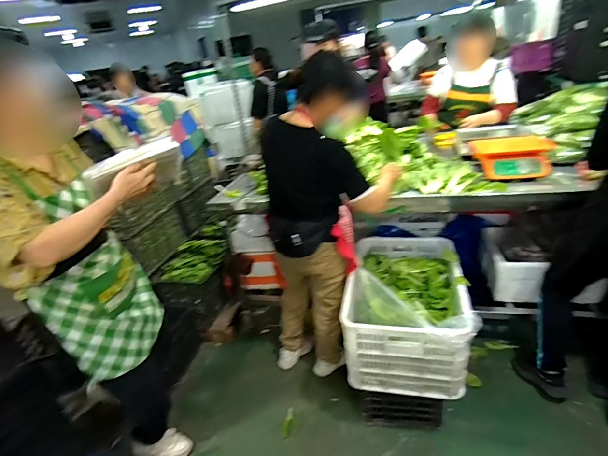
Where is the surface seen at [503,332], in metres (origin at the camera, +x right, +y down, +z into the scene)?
(1.042, 0.547, 1.812)

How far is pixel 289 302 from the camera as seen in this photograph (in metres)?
1.734

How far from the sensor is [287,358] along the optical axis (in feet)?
5.786

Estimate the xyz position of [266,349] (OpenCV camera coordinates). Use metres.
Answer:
(-0.193, 0.627, 1.784)

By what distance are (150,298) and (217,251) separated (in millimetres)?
769

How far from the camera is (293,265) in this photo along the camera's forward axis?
1.655 meters

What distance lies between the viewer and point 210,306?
2002 mm

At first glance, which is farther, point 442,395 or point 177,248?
point 177,248

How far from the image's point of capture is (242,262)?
1.900 metres

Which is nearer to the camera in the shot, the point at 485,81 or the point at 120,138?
the point at 120,138

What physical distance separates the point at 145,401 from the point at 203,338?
53.9cm

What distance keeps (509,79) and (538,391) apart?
5.527ft

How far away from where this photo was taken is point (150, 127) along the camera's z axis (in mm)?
2010

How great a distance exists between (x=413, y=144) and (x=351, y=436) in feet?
4.702

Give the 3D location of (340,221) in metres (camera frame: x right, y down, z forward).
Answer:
(0.145, -0.024, 1.383)

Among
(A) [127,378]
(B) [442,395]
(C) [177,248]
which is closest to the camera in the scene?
(B) [442,395]

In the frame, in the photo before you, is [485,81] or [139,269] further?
[485,81]

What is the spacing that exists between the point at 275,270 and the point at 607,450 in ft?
5.108

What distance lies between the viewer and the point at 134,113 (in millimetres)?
1894

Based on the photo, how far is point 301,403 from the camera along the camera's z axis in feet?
5.207

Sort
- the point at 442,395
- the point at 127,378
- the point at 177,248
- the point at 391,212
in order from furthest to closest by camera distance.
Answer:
1. the point at 177,248
2. the point at 391,212
3. the point at 127,378
4. the point at 442,395

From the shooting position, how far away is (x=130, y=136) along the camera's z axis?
1806 mm

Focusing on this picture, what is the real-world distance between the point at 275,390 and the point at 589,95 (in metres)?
2.565
